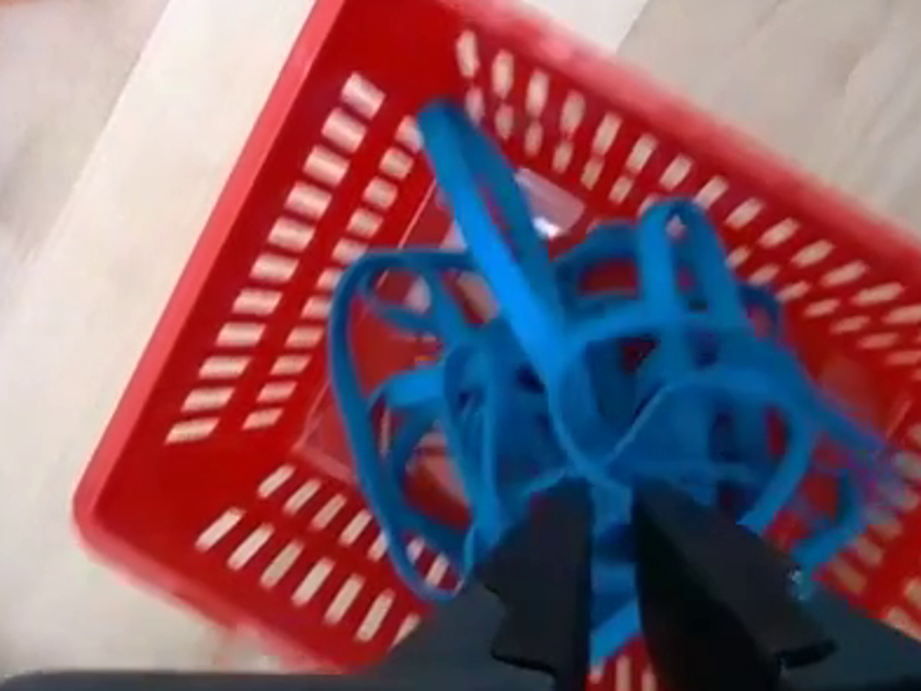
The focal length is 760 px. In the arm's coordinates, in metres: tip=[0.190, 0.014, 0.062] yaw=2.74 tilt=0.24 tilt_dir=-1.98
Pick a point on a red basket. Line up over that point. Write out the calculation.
Red basket: at (219, 502)
Going straight down, the gripper lands at: (590, 473)
Error right in the image ~ -0.075 m
Error up in the image ~ -0.008 m
Image right, in the arm's axes = (cos(yaw), sin(yaw)) = (cos(2.74), sin(2.74)) = (-0.920, 0.391)
Image up, in the arm's axes = (-sin(yaw), cos(yaw)) = (-0.391, -0.920)
Move = error right * image right + error up * image up = -0.075 * (-0.920, 0.391) + (-0.008) * (-0.391, -0.920) = (0.072, -0.022) m
Target = tip + move = (0.190, 0.014) + (0.072, -0.022) = (0.262, -0.008) m
Distance to move = sqrt(0.072**2 + (-0.022)**2) = 0.075 m
Lined up already (within 0.02 m)? 0.075 >= 0.02, so no
